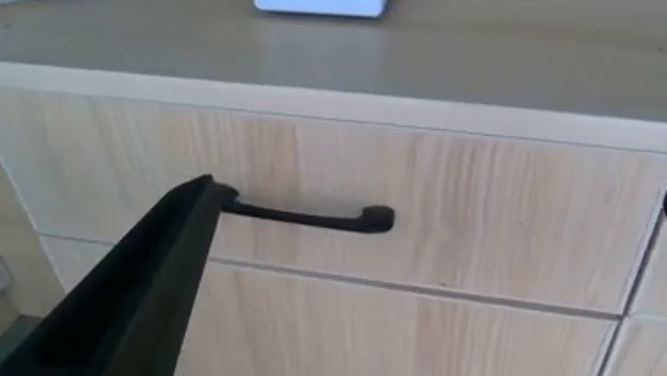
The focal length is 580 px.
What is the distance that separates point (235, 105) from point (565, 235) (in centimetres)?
19.8

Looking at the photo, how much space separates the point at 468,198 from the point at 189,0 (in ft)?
0.732

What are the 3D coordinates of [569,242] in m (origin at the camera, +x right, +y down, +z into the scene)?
(0.139, 0.032, 0.324)

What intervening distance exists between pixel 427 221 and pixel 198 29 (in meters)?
0.178

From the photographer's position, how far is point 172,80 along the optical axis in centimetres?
31.2

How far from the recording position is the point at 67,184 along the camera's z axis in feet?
1.276

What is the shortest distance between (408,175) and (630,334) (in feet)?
0.639

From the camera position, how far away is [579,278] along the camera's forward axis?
1.117 feet

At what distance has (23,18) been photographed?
38.1 centimetres

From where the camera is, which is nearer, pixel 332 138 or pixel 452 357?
pixel 332 138

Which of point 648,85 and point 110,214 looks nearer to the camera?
point 648,85

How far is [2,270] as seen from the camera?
1291mm

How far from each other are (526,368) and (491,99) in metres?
0.226

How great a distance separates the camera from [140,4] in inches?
15.44

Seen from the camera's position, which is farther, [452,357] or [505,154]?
[452,357]

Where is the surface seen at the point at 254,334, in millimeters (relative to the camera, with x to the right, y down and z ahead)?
(-59, 115, 456)

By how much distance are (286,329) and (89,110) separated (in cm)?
20.8

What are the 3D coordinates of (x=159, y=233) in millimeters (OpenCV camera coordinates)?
(-29, 8, 102)

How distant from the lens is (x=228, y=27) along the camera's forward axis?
0.361 meters

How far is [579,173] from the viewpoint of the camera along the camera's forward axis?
0.961 ft

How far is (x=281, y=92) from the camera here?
0.302m
